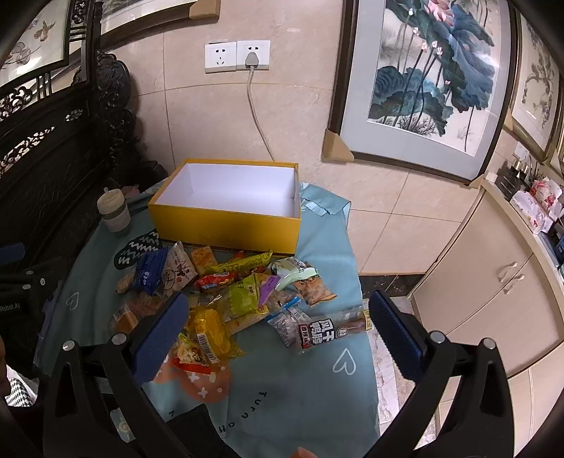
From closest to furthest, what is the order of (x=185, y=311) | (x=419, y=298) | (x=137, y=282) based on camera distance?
1. (x=185, y=311)
2. (x=137, y=282)
3. (x=419, y=298)

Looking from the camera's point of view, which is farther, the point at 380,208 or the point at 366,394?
the point at 380,208

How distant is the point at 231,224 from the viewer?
0.411 meters

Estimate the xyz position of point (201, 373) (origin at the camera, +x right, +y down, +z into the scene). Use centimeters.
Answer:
(-12.7, 23.4, 28.1)

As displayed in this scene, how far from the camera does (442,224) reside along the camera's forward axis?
788mm

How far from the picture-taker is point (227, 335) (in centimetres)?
30.4

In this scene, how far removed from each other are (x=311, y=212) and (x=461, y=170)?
0.613m

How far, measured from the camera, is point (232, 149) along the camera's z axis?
0.604 metres

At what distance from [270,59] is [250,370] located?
669 millimetres

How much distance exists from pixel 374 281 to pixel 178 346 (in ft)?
3.490

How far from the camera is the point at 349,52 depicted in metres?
0.361

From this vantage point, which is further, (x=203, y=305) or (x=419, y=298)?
(x=419, y=298)

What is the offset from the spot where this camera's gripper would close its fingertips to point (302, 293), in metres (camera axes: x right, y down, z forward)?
(0.042, 0.080, 0.262)

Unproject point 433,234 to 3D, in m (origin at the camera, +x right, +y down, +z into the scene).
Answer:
(0.720, 0.016, 0.832)

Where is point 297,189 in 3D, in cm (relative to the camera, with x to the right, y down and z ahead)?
(4.0, -9.2, 48.3)

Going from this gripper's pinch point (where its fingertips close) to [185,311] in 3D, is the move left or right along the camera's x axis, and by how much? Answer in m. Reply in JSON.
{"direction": "left", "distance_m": 0.050}

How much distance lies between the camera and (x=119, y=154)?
1.657ft

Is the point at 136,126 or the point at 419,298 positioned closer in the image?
the point at 136,126

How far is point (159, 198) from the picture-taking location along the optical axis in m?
0.439

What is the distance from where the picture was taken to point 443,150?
1.735 ft

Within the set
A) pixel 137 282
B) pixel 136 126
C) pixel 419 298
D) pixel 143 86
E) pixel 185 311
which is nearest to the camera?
pixel 185 311

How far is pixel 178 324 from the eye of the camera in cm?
9.2

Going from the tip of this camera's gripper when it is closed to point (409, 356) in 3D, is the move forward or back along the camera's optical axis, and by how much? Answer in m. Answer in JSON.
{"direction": "back", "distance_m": 0.066}

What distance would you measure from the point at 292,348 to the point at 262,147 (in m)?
0.526

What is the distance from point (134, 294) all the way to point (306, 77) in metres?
0.652

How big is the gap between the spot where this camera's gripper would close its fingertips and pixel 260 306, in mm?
227

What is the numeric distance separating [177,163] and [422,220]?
962 millimetres
